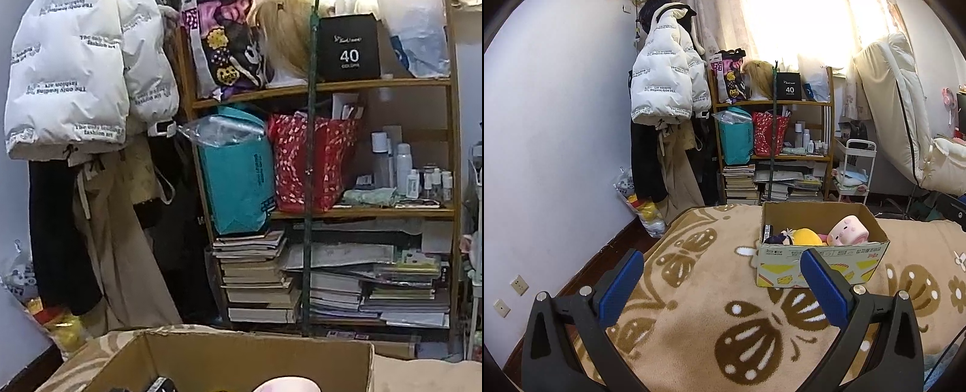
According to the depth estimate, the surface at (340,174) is 41 inches from the camera.
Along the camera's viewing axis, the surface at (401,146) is 42 inches out.
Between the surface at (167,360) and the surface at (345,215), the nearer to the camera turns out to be the surface at (167,360).
